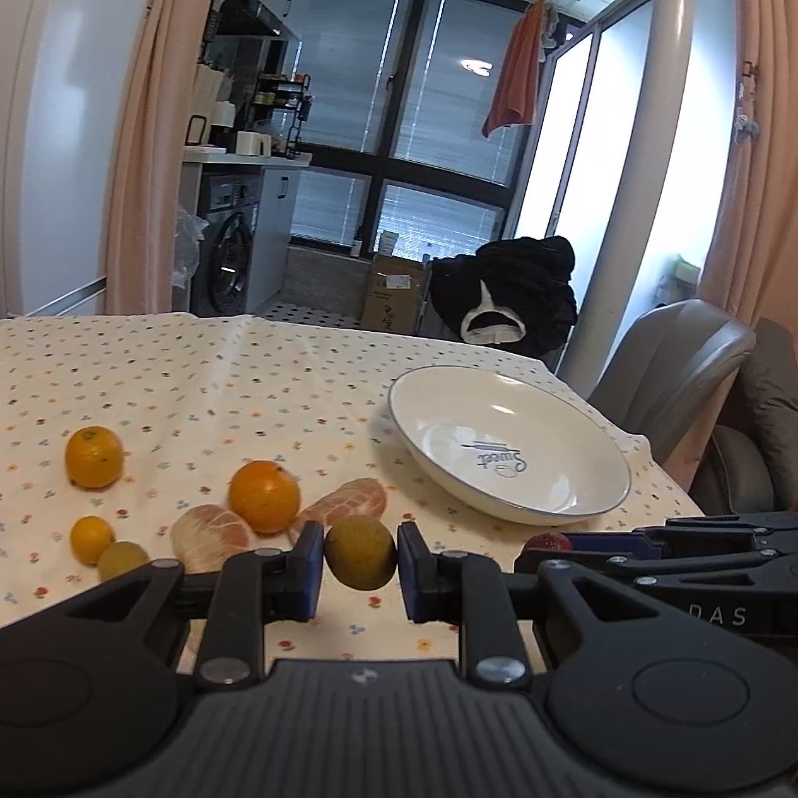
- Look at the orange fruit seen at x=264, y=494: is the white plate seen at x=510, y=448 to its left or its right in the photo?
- Right
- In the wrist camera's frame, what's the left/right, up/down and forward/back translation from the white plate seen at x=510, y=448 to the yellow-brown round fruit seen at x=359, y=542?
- 13 cm to the left, then 1 cm down, then 26 cm back
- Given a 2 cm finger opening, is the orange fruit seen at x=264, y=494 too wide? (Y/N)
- Y
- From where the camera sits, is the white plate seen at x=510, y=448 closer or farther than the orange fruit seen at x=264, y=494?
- Farther
